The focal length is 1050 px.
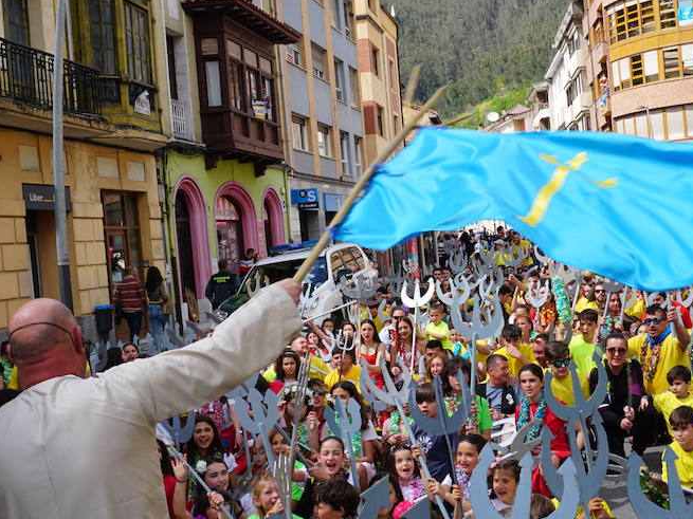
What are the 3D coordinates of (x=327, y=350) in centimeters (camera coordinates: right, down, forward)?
(-21, 107, 1246)

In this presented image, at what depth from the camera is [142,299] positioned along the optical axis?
65.1 feet

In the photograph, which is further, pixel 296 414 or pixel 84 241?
pixel 84 241

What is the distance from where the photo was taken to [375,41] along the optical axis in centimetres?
4793

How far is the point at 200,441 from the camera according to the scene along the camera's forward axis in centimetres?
814

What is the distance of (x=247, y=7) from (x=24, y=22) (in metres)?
9.03

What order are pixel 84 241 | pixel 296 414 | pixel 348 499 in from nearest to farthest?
pixel 348 499, pixel 296 414, pixel 84 241

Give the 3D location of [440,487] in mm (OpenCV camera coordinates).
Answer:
(580, 1405, 6438)

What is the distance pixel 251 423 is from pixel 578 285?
8961mm

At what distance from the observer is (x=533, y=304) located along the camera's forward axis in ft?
49.0

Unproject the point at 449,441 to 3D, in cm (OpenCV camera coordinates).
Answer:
(63, 111, 637)

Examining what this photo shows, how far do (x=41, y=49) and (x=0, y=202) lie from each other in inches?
133

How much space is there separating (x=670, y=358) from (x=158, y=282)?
14.5m

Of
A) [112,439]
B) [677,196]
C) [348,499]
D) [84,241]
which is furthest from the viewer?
[84,241]

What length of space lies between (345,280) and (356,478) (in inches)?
322

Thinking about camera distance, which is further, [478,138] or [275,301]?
[478,138]

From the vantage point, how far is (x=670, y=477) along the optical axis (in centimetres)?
442

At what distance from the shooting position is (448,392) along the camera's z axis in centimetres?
994

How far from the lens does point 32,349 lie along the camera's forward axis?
300cm

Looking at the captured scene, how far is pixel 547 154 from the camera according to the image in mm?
5089

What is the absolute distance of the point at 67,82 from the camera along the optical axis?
65.9 ft

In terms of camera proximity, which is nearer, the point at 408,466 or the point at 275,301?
the point at 275,301

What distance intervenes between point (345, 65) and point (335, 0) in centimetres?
258
